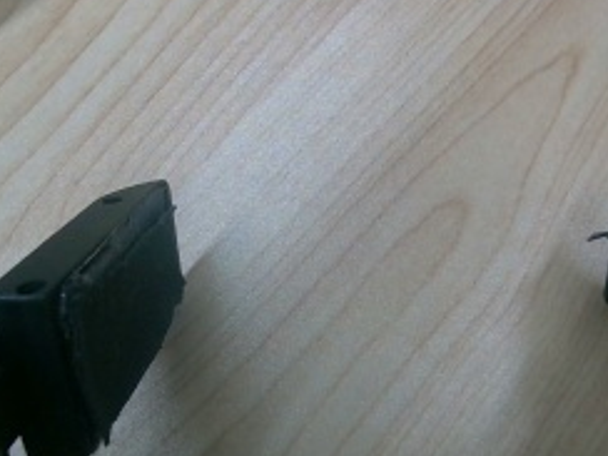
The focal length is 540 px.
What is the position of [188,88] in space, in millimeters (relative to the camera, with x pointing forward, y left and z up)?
(123, 25, 31)

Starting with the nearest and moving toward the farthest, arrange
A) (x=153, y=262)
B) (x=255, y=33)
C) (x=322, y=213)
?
(x=153, y=262)
(x=322, y=213)
(x=255, y=33)

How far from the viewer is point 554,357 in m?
0.092

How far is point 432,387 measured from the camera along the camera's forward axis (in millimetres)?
92

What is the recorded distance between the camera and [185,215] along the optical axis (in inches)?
4.34

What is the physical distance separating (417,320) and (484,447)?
2.4 centimetres

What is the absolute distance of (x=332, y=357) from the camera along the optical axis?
0.315 ft

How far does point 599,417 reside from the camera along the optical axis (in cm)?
8.8

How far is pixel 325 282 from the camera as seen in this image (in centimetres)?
10.2

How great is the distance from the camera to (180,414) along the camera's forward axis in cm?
9.5

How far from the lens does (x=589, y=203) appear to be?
4.08 inches

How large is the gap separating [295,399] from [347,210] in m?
0.037

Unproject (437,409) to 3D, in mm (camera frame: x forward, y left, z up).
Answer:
(91, -23, -31)

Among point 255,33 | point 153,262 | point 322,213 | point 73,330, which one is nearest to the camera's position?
point 73,330

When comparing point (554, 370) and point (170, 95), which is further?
point (170, 95)

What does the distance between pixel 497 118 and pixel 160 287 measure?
0.077 m

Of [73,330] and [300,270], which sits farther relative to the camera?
[300,270]

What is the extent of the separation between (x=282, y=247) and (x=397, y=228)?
23 mm

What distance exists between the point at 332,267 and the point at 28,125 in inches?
2.90

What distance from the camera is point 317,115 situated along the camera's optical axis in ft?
0.385

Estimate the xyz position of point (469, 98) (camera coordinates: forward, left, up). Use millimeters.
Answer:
(116, -37, 29)

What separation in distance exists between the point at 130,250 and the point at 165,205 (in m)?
0.015

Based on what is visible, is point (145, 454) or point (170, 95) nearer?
point (145, 454)
